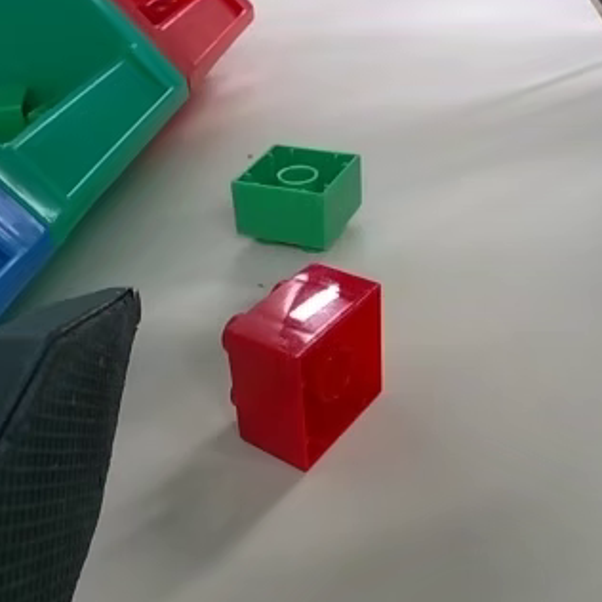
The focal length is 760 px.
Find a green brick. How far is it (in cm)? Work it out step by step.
Location: (294, 195)
Opposite edges: (230, 189), (359, 205)
Span in pixels = √((359 − 230)² + (205 − 189)²) = 130 px
True span ≈ 4.4 cm
Distance = focal length × true span ÷ span in pixels = 760 × 4.4 ÷ 130 = 25.7 cm
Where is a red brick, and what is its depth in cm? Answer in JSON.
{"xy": [301, 366], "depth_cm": 15.3}
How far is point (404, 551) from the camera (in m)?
0.146
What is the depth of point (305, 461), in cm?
16.5
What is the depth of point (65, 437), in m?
0.075
